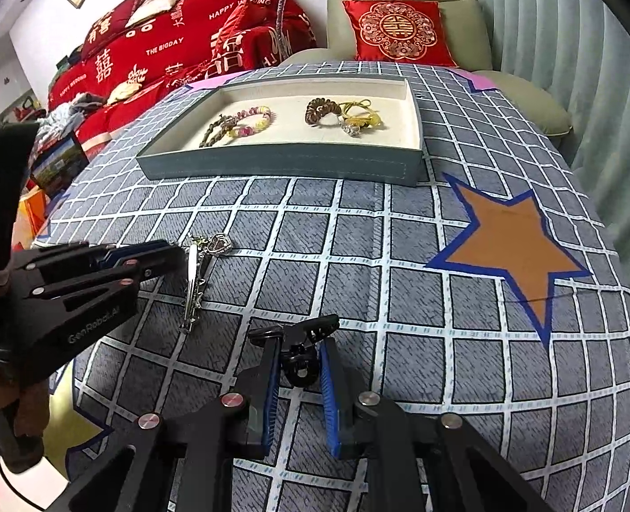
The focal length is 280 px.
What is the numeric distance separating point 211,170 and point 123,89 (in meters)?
1.815

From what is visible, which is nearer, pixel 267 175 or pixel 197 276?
pixel 197 276

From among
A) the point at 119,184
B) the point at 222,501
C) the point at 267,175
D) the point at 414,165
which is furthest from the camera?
the point at 119,184

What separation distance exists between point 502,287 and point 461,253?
37 millimetres

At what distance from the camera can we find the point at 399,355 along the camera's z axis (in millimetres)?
133

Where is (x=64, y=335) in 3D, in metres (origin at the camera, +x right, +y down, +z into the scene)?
(-0.102, 0.030, 0.074)

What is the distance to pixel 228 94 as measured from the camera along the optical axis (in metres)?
0.374

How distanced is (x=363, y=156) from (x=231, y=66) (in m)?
0.968

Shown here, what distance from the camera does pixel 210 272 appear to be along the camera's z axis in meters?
0.180

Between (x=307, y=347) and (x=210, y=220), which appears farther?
(x=210, y=220)

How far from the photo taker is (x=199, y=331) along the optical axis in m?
0.153

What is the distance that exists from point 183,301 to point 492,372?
0.196 metres

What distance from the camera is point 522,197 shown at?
19.9cm

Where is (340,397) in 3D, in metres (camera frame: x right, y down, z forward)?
(0.008, 0.042, 0.074)

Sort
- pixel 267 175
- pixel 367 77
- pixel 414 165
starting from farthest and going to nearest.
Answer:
pixel 367 77
pixel 267 175
pixel 414 165

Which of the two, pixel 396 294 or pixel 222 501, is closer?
pixel 222 501

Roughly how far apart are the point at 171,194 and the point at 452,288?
260 mm

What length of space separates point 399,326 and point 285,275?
7.6 cm

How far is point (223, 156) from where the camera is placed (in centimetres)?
22.7

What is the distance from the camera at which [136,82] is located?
4.259 feet

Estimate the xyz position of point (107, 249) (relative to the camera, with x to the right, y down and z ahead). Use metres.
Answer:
(-0.139, -0.007, 0.147)

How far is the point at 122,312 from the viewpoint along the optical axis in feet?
0.349

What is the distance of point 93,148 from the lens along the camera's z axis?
114.9 cm
